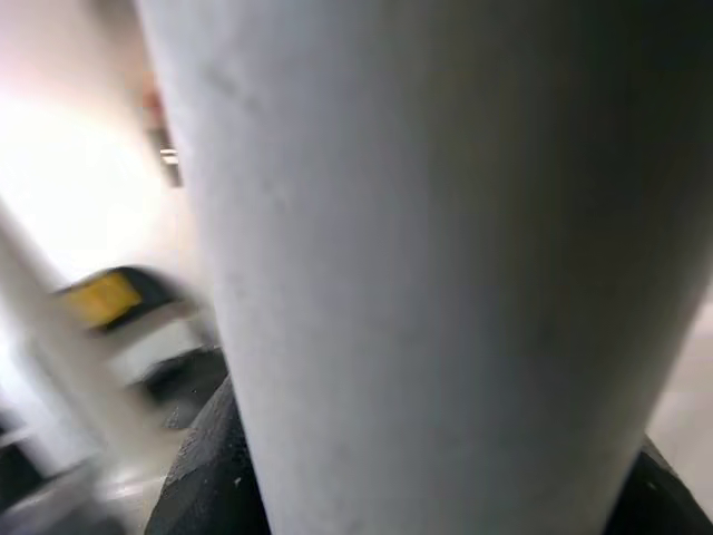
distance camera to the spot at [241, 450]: 6.6 centimetres
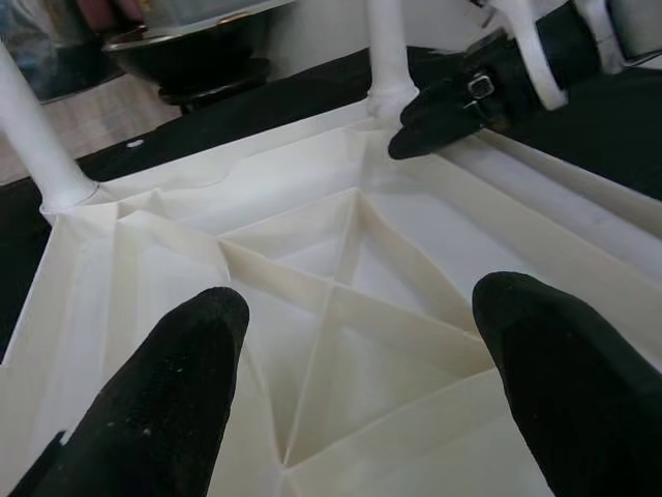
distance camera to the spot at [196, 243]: 29.3 centimetres
